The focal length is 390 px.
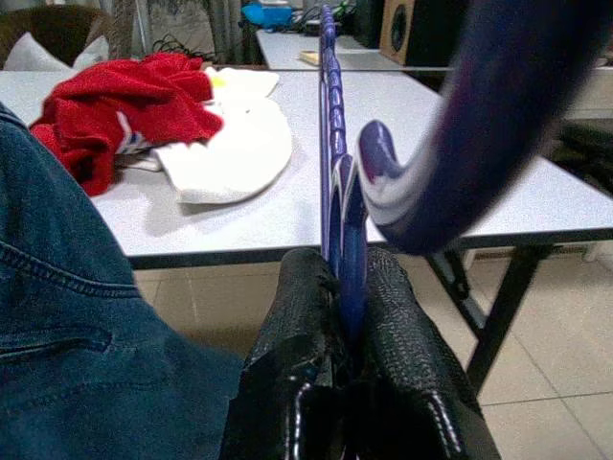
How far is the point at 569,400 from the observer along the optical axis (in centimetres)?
99.6

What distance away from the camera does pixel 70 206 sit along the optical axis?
8.97 inches

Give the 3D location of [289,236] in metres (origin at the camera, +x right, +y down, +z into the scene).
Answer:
(-0.014, 0.007, 0.317)

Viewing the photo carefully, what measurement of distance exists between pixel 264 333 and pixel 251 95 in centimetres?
64.1

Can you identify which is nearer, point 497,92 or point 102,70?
point 497,92

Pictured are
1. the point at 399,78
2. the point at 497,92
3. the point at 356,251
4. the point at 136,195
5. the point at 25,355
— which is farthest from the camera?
the point at 399,78

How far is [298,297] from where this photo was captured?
0.068 meters

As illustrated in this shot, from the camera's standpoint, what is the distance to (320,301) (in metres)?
0.067

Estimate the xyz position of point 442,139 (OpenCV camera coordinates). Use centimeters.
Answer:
(1.8, -1.2, 5.1)

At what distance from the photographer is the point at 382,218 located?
6.1 cm

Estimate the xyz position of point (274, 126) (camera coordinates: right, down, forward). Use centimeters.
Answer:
(-3.8, -12.0, 46.0)

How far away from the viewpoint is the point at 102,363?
9.80 inches

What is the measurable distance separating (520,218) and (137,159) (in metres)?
0.386

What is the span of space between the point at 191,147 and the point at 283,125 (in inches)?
4.87

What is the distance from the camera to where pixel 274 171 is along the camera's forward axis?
1.310 ft

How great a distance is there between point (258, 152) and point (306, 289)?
35.5 centimetres

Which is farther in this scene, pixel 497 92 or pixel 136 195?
pixel 136 195

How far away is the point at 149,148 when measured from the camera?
41.0 centimetres

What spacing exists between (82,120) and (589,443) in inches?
46.47

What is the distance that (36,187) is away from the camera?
0.682ft

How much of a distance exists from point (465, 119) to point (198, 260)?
0.275m

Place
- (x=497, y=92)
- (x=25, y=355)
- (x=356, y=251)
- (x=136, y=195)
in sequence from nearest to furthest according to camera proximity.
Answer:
(x=497, y=92) < (x=356, y=251) < (x=25, y=355) < (x=136, y=195)
